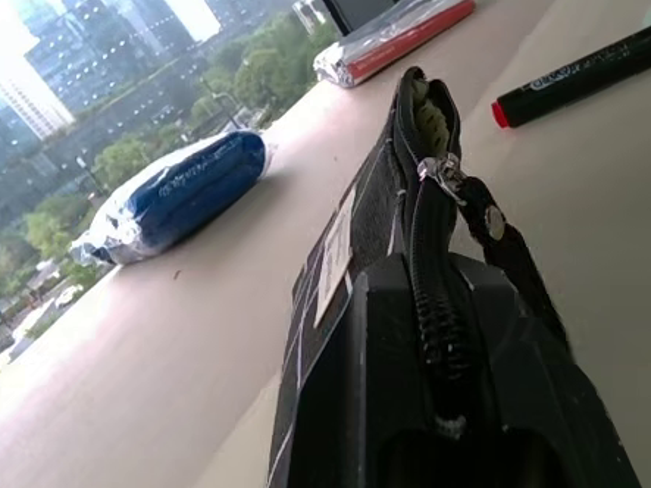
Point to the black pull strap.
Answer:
(500,230)

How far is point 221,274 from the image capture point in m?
0.395

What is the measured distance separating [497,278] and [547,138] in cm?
22.5

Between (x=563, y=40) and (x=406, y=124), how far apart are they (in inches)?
10.86

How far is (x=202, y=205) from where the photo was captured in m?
0.506

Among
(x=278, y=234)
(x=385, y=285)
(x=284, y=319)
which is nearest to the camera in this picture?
(x=385, y=285)

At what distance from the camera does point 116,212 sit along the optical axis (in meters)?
0.507

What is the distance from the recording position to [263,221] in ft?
1.417

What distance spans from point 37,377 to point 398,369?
0.455 metres

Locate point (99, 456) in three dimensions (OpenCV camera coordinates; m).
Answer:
(-0.109, 0.103, 0.288)

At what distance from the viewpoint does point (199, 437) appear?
249mm

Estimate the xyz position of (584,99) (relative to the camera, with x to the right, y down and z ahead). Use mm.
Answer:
(133, -75, 291)

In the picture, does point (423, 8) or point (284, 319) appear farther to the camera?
point (423, 8)

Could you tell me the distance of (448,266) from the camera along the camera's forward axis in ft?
0.271

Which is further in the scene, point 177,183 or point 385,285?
point 177,183

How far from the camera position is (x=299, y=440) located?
6.5 cm

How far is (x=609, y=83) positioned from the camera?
0.284m

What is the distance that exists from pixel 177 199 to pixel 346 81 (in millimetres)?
246
